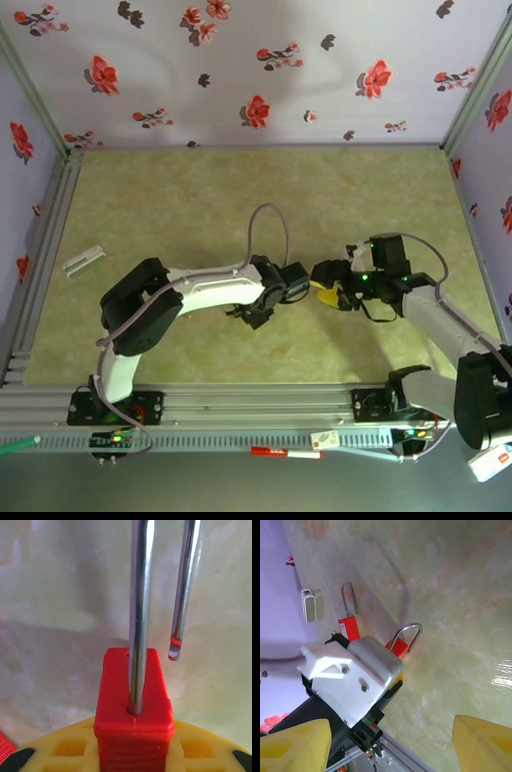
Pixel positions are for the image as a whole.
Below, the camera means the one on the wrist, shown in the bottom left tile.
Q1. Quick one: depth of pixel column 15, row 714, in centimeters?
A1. 15.1 cm

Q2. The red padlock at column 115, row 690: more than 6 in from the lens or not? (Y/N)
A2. N

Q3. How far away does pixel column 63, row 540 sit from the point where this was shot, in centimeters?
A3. 8.4 cm

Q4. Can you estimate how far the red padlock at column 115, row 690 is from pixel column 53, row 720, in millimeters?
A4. 91 mm

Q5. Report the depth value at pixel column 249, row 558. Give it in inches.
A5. 2.5 in

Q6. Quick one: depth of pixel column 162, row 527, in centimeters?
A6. 6.9 cm

